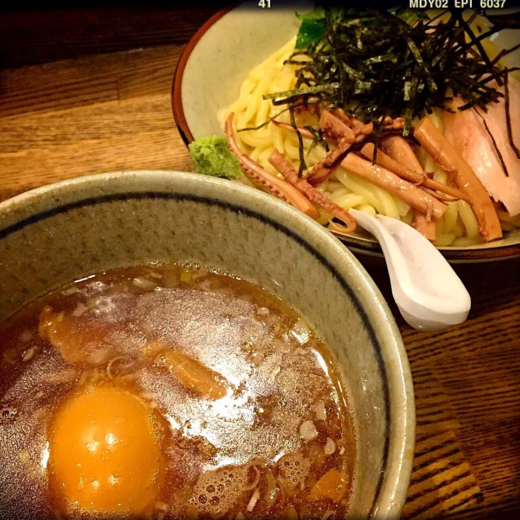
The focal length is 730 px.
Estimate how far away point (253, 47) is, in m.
0.49
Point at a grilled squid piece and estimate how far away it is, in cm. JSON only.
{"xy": [269, 178], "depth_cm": 42.4}
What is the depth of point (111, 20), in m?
0.49
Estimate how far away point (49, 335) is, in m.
0.32
